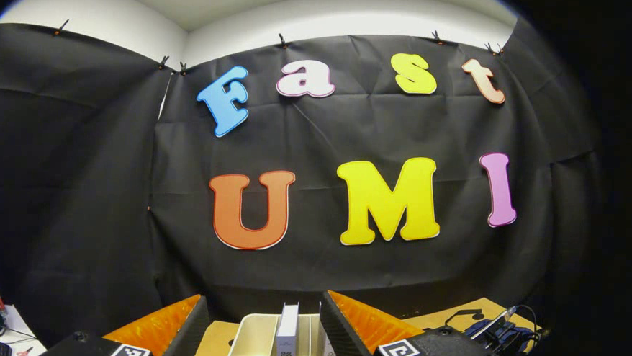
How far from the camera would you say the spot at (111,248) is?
51 cm

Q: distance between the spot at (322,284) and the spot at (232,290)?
34 cm

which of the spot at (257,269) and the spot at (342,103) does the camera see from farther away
The spot at (342,103)

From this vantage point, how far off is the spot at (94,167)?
50 cm

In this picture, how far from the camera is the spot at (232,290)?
70 cm

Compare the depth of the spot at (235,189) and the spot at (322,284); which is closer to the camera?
The spot at (322,284)

